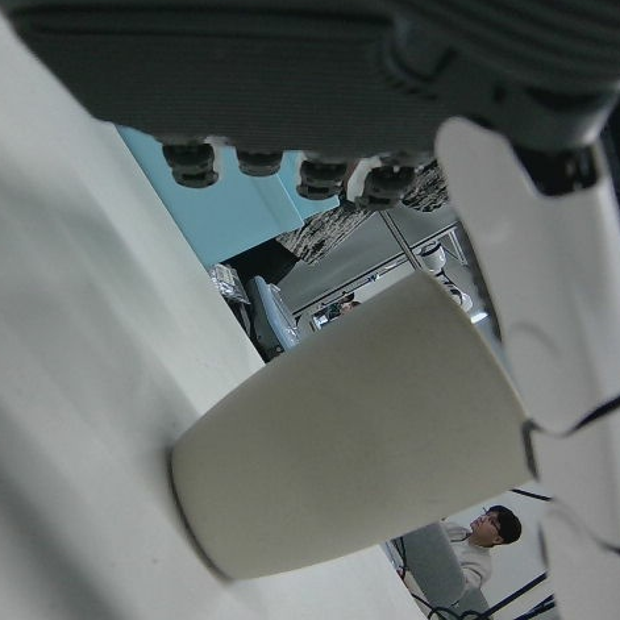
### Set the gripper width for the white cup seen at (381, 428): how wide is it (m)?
The white cup seen at (381, 428) has a width of 0.065 m.

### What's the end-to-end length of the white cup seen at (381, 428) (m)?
At full length, the white cup seen at (381, 428) measures close to 0.107 m.

